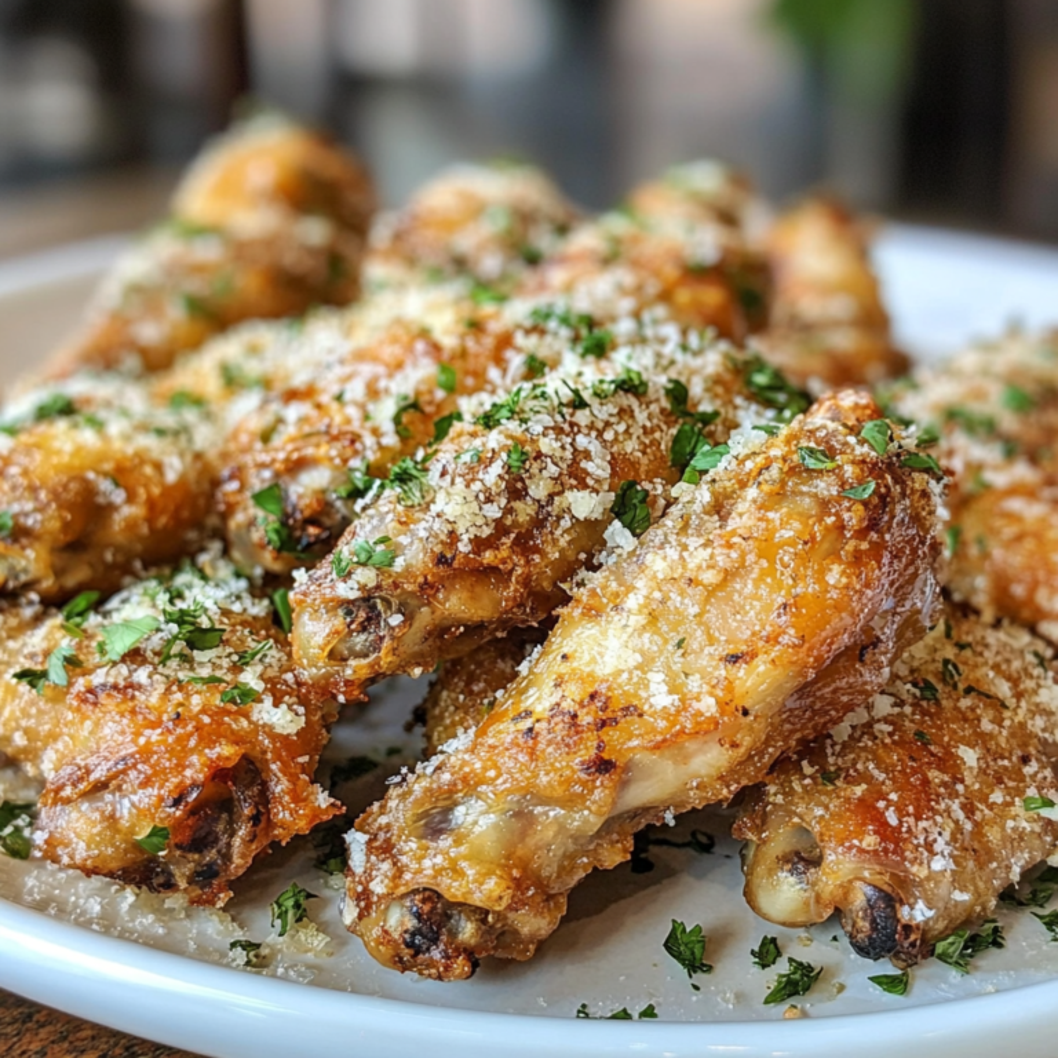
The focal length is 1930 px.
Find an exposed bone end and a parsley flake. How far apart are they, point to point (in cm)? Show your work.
Exposed bone end: at (427, 936), depth ≈ 22.0 cm
Parsley flake: at (688, 949), depth ≈ 22.9 cm
Difference in the image plane ≈ 3.1 cm
Depth difference = 22.9 - 22.0 = 0.9 cm
Total distance = √(difference in the image plane² + depth difference²) = √(3.1² + 0.9²) = 3.2 cm
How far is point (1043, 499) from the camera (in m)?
0.295
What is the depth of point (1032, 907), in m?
0.234
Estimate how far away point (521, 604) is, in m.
0.236
